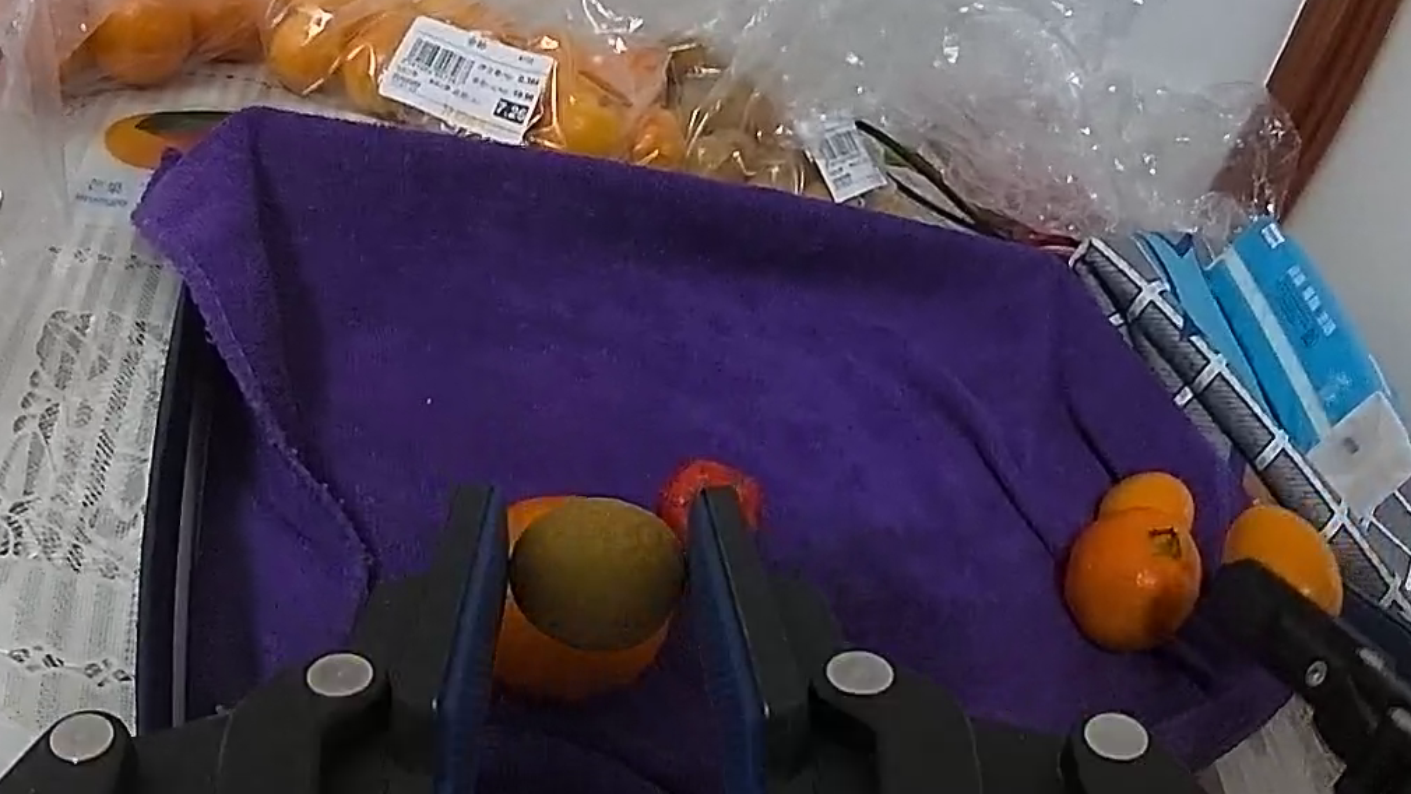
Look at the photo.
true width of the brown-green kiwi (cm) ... 2.4
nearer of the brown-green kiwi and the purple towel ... brown-green kiwi
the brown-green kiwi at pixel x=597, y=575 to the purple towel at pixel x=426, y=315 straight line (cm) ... 12.5
